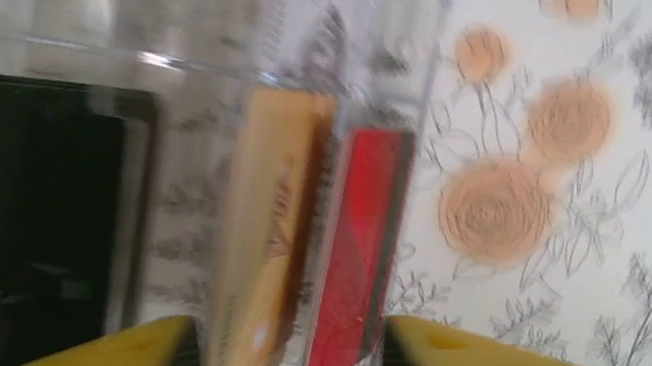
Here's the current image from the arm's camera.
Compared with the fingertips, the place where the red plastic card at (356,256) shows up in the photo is higher.
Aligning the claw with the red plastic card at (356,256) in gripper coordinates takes 22 mm to the right and 35 mm down.
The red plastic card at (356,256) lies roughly 80 mm from the fingertips.
